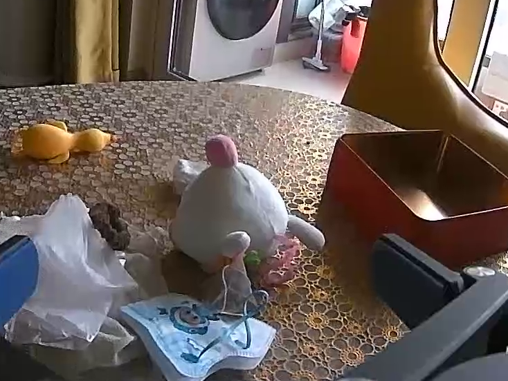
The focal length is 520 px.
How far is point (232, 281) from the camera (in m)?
0.377
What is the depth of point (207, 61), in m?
2.187
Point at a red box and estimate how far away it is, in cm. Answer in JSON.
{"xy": [423, 187], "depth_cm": 62.0}
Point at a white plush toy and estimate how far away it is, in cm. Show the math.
Location: (228, 200)
Edges: (194, 259), (272, 184)
Size in pixels = √((272 − 194)² + (259 − 184)²) = 108 px
True size ≈ 9.2 cm
Distance from the camera = focal length × true size / size in pixels = 520 × 9.2 / 108 = 44.3 cm
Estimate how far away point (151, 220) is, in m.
0.499
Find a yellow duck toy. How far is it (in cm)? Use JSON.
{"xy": [46, 140], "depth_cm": 56.4}
